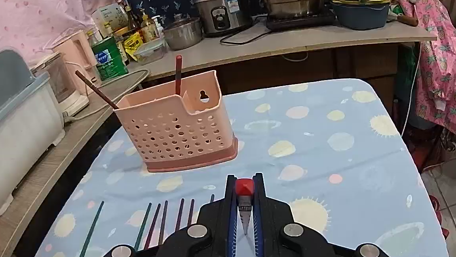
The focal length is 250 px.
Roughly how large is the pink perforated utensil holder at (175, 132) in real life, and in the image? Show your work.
Real size ~ 15.9 cm
Edges: (164, 83), (188, 168)
Size in pixels = sqrt((188 - 164)**2 + (168 - 83)**2) = 88 px
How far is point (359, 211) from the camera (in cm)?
28.0
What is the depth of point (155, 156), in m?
0.43
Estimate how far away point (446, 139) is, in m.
1.03
